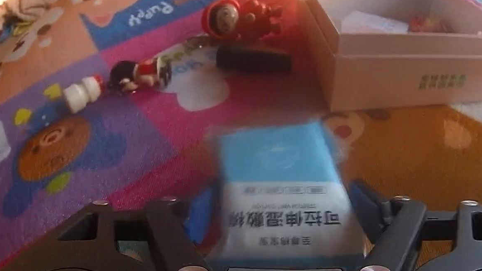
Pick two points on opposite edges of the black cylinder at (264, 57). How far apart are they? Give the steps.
Physical size ≈ 7.6 cm
Endpoints: (215, 56), (292, 58)
Apparent size = √((292 - 215)² + (58 - 56)²) = 77 px
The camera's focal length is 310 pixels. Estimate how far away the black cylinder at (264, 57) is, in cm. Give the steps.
Depth = focal length · physical size / apparent size = 310 · 7.6 / 77 = 30.6 cm
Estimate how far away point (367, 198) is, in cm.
11.3
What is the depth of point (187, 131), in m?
0.236
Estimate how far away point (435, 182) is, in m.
0.188
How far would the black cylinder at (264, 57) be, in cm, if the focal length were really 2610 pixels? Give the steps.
Depth = focal length · physical size / apparent size = 2610 · 7.6 / 77 = 257.6 cm
